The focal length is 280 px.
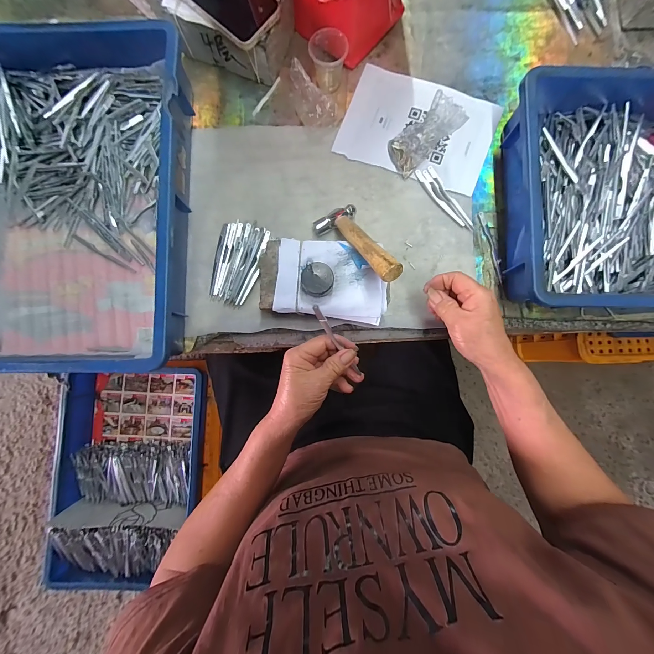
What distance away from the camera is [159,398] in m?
0.64

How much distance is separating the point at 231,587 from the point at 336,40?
0.59 metres

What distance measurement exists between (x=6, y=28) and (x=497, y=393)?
725 mm

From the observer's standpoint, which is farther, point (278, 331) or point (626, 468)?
point (626, 468)

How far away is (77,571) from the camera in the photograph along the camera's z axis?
544 millimetres

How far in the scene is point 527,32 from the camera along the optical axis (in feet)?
1.36

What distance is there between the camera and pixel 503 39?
0.42 metres

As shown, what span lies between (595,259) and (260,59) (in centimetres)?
50.4

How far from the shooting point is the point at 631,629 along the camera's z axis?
0.15 meters

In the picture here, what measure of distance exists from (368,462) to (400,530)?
7.8 centimetres

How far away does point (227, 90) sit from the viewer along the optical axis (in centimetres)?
41.3

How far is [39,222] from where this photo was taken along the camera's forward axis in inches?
15.21

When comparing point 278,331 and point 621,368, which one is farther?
point 621,368

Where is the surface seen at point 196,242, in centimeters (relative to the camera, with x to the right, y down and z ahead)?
(-18.2, -11.8, 39.5)

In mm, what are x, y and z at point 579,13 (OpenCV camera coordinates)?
(368, -457, 412)

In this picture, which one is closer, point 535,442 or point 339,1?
point 535,442

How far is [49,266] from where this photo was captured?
382 millimetres

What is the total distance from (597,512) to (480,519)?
0.380 feet

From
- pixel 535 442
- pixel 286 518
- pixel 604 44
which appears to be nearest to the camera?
pixel 286 518

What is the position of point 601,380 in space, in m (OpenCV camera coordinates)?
(0.849, 0.166, 0.873)

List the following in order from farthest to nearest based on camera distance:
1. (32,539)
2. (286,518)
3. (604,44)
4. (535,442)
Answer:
(32,539), (604,44), (535,442), (286,518)

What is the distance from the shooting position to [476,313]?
0.937 ft

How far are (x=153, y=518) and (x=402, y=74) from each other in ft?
2.85
